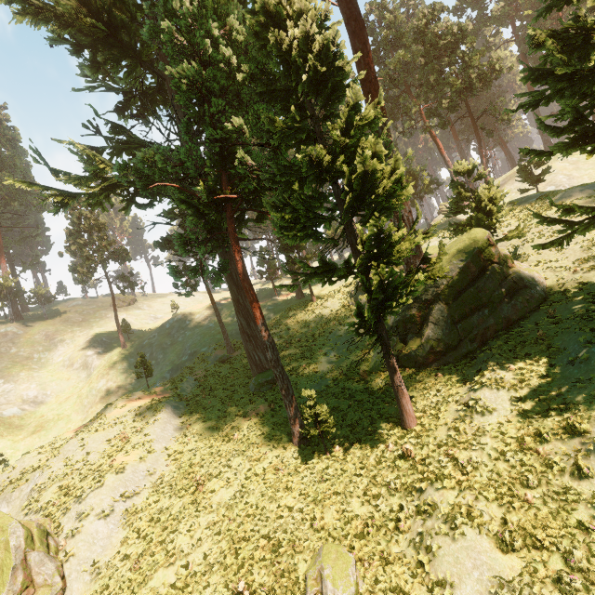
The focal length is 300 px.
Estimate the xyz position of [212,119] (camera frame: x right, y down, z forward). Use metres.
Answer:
(-4.67, -9.77, 16.33)

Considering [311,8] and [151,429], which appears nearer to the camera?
[311,8]

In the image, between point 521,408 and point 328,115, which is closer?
point 521,408

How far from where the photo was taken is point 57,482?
18391mm

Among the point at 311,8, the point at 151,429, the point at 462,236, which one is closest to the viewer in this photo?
the point at 311,8

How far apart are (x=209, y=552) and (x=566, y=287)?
22.7m

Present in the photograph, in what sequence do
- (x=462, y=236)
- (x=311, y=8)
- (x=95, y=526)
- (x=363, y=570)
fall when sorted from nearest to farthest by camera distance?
(x=363, y=570) < (x=311, y=8) < (x=95, y=526) < (x=462, y=236)

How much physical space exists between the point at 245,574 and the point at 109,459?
12871 mm

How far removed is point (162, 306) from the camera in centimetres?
7325

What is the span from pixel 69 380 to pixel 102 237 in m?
21.7

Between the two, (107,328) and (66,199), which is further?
(107,328)

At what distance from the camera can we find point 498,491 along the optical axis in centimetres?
1027

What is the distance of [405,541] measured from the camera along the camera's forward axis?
1047 cm

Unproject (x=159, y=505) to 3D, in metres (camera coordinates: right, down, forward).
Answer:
(-7.39, 11.11, 15.91)

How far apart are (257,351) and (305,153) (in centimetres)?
1747

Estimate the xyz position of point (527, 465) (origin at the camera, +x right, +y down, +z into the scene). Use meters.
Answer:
(8.12, 5.92, 10.49)

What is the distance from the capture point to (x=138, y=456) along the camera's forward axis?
19031 millimetres

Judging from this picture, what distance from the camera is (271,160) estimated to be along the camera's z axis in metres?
17.6

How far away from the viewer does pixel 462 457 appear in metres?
11.9

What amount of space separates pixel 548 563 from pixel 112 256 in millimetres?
51255

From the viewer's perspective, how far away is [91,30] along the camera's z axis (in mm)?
21312

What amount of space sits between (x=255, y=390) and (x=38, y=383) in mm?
37777

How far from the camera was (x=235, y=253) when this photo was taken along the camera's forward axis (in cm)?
1780
